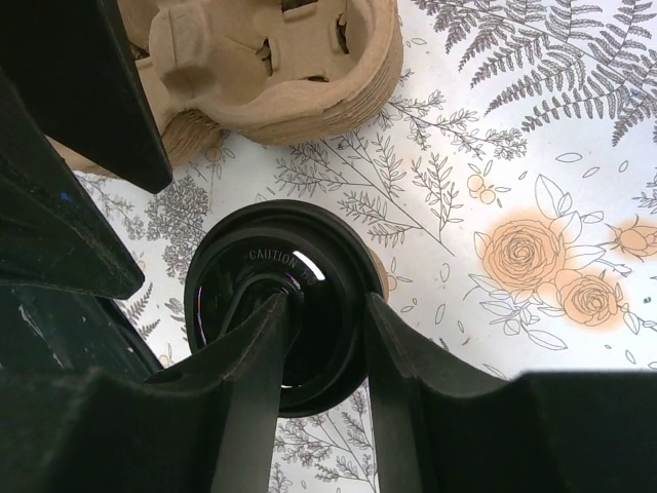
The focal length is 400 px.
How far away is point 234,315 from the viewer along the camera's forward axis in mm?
154

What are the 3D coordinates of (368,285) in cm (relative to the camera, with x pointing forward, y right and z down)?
(15.1, 1.5, 1.3)

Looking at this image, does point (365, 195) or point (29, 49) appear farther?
point (365, 195)

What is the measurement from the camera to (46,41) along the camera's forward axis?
11.8 centimetres

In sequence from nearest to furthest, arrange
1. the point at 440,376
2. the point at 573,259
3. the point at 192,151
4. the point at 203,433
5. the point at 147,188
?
the point at 203,433 < the point at 440,376 < the point at 147,188 < the point at 573,259 < the point at 192,151

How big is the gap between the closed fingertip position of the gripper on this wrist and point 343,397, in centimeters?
3.8

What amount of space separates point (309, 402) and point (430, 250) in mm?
124

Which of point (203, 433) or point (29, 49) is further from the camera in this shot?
point (29, 49)

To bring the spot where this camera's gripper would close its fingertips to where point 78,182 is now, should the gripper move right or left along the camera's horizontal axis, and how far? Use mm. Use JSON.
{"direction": "left", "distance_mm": 60}

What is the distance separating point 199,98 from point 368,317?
14.4 cm

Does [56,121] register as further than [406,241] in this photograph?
No

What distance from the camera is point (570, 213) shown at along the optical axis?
0.714ft

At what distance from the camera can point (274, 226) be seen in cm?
14.9

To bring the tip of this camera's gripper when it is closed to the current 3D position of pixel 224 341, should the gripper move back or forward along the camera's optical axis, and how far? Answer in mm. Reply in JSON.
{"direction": "back", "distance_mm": 52}

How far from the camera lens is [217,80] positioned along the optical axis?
207mm

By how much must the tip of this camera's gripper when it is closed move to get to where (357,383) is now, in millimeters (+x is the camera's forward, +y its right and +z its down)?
(4, 12, 31)

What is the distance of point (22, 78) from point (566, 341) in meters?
0.267

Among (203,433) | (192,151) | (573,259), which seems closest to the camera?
(203,433)

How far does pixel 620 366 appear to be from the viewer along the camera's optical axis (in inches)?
8.33

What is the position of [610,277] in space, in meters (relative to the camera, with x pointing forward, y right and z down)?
(0.212, 0.150, 0.014)

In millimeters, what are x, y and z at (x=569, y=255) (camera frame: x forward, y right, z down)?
(218, 131, 2)

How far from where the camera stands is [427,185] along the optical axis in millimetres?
240

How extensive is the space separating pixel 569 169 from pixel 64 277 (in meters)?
0.237

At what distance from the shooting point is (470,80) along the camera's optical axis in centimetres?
23.2

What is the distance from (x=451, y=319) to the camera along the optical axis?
237 millimetres

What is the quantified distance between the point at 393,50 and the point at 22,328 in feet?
1.212

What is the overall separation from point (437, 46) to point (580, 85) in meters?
0.081
